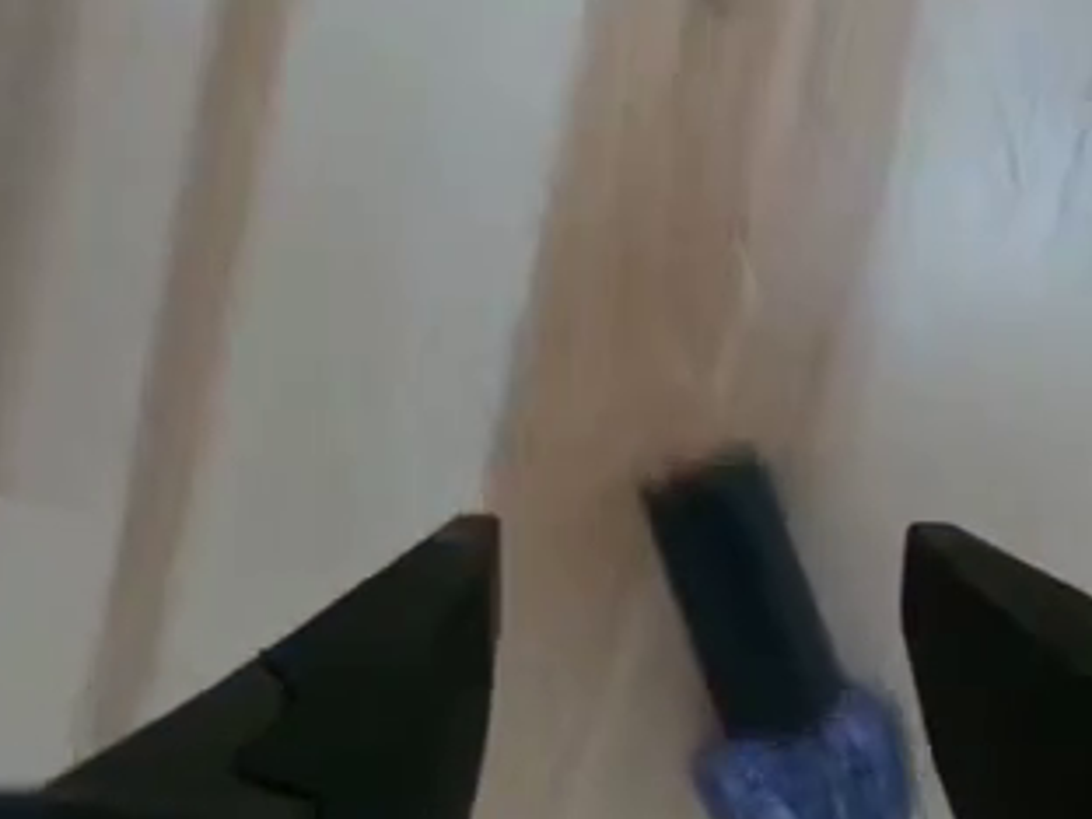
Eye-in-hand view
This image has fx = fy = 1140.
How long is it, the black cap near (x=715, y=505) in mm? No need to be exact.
32 mm
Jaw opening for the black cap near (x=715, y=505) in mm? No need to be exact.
15 mm
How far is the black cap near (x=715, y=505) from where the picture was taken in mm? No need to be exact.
129 mm
